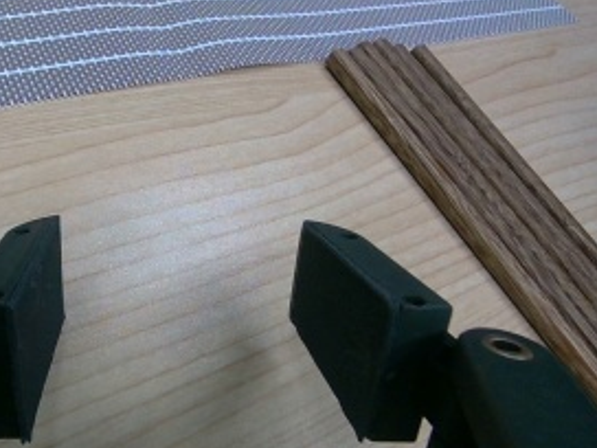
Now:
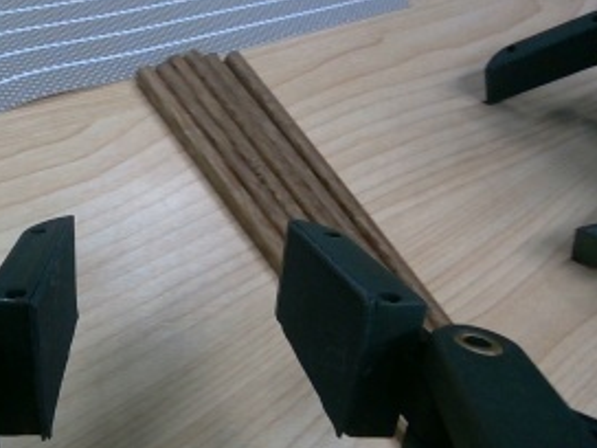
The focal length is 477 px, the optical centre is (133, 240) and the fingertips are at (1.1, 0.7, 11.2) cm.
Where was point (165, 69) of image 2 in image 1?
[359, 54]
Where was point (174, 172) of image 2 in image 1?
[375, 158]
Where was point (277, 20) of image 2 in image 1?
[450, 21]
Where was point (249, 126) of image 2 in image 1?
[449, 120]
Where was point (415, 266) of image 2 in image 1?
out of view
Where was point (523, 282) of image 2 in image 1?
out of view
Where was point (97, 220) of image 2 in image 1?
[305, 198]
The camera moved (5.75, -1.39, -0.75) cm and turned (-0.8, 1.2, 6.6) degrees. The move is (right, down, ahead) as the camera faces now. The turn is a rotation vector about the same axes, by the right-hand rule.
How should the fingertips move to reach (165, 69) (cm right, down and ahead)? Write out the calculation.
In image 1: (359, 54)
Lens distortion: small
Corrected for the turn = (359, 54) rotated by (0.8, -1.2, -6.6) degrees = (325, 24)
Parallax in x = 325 - 165 = 160 px
Pixels from centre = 325 - 133 = 192 px
Depth = (focal length · move right - pixels from centre · move ahead) / parallax = (477 · 5.75 - 192 · (-0.75)) / 160 = (2742.75 - (-144)) / 160 = 2886.75 / 160 = 18.0 cm
Right of the camera = (x - centre x) · depth / focal length = (165 - 133) · 18.0 / 477 = 1.2 cm
Down from the camera = (y - centre y) · depth / focal length = (69 - 240) · 18.0 / 477 = -6.5 cm
Offset = (right, down, depth) - fingertips = (1.2, -6.5, 18.0) - (1.1, 0.7, 11.2) = (0.1, -7.2, 6.8) cm
Between the fingers? no
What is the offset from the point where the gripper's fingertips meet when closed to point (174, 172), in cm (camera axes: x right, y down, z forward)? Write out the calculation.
In image 1: (375, 158)
Lens distortion: small
Corrected for the turn = (375, 158) rotated by (0.8, -1.2, -6.6) degrees = (352, 125)
Parallax in x = 352 - 174 = 178 px
Pixels from centre = 352 - 133 = 219 px
Depth = (focal length · move right - pixels from centre · move ahead) / parallax = (477 · 5.75 - 219 · (-0.75)) / 178 = (2742.75 - (-164.25)) / 178 = 2907 / 178 = 16.3 cm
Right of the camera = (x - centre x) · depth / focal length = (174 - 133) · 16.3 / 477 = 1.4 cm
Down from the camera = (y - centre y) · depth / focal length = (172 - 240) · 16.3 / 477 = -2.3 cm
Offset = (right, down, depth) - fingertips = (1.4, -2.3, 16.3) - (1.1, 0.7, 11.2) = (0.3, -3.0, 5.1) cm
Between the fingers? no
